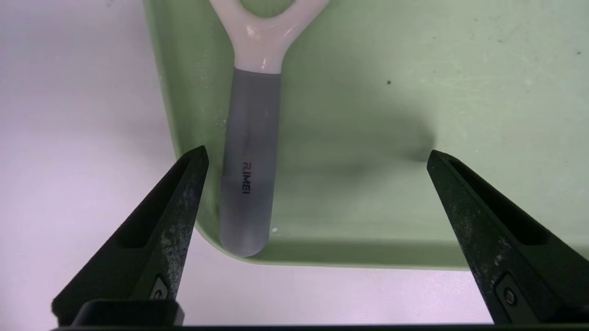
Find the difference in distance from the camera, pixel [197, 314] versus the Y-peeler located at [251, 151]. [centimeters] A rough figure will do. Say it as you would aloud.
eight centimetres
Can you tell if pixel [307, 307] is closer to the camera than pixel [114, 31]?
no
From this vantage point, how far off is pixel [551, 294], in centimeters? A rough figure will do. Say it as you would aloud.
six centimetres
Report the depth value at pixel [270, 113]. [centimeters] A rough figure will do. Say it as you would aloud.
eleven centimetres
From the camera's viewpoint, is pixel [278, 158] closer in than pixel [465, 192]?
no
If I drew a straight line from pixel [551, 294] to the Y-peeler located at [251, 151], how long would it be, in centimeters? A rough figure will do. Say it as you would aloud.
nine centimetres
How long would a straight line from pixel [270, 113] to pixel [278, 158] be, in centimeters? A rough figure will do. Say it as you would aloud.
three centimetres
